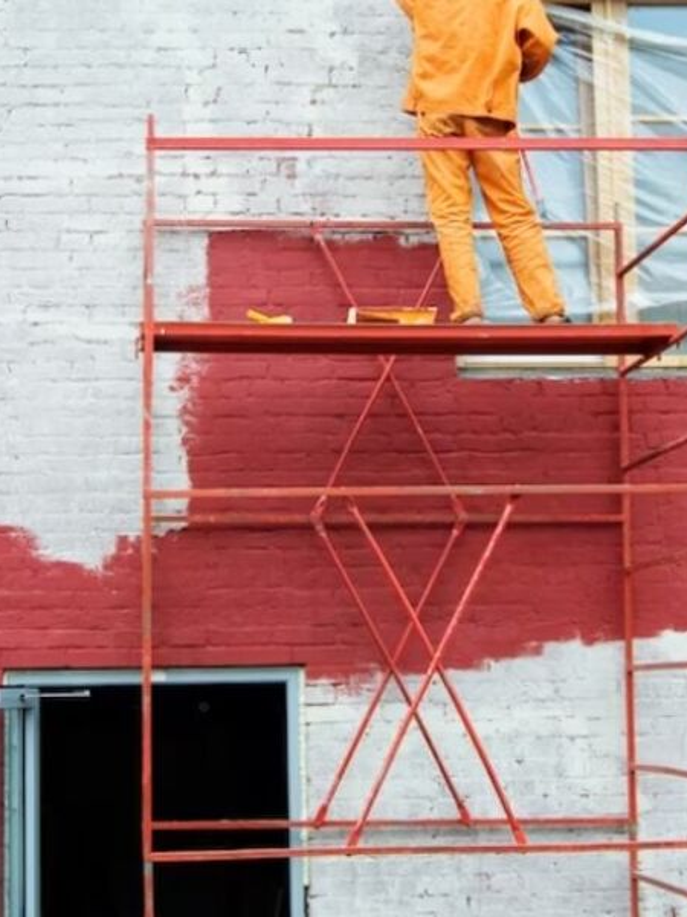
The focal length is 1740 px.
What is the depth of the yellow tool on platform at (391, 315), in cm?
663.7
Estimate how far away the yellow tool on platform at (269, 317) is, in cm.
666.4
